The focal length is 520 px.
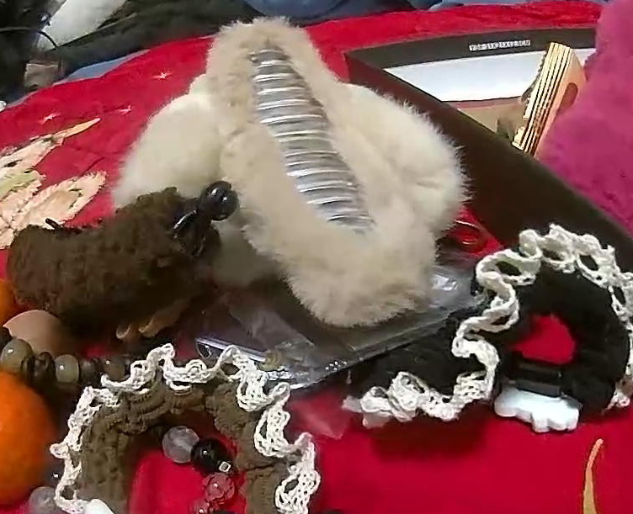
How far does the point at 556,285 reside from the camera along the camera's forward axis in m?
0.10

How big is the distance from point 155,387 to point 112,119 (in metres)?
0.39

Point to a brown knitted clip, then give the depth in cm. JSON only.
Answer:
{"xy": [104, 271], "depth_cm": 13.7}

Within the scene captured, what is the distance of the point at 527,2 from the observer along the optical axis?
56.2cm

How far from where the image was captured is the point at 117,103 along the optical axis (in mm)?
499

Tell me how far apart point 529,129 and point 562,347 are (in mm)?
92

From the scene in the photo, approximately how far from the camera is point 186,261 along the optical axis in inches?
5.16

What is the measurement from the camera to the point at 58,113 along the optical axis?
0.53 meters

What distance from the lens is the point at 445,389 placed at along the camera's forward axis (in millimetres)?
97

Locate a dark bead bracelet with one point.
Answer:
(27, 355)

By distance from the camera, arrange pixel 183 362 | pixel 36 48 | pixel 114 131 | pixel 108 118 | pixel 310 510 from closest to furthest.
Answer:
pixel 310 510
pixel 183 362
pixel 114 131
pixel 108 118
pixel 36 48

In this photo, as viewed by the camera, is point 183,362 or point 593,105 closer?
point 183,362

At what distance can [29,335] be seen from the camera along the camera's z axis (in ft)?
0.47

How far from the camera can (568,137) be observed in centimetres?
15.7

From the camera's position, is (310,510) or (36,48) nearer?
(310,510)

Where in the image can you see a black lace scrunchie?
(558, 330)

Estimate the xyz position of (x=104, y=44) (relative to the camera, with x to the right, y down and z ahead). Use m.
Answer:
(-0.378, -0.427, 0.872)

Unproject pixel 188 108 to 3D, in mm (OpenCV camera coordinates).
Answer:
(-38, -48, 157)

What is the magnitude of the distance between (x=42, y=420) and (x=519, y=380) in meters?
0.13

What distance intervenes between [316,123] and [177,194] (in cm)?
4.6
